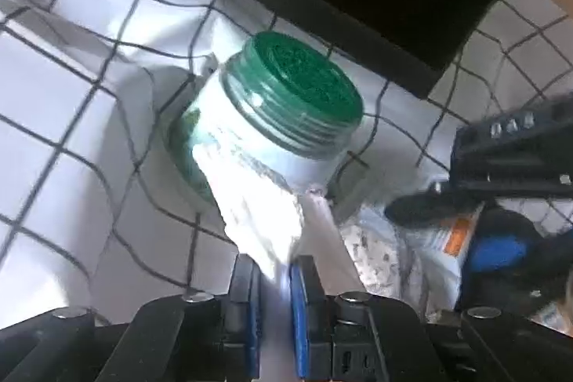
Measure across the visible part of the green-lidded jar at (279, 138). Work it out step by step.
Real size: about 7.0 cm
Opposite edges: (207, 80), (329, 179)
Size in the image = sqrt((329 - 207)^2 + (179 - 80)^2) = 157 px
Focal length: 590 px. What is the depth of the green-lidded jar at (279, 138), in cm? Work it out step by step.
Distance = focal length * real size / size in the image = 590 * 7.0 / 157 = 26.3 cm
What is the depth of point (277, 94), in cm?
24.7
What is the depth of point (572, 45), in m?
0.405
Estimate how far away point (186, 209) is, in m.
0.268
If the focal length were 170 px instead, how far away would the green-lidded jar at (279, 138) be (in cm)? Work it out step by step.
Distance = focal length * real size / size in the image = 170 * 7.0 / 157 = 7.6 cm
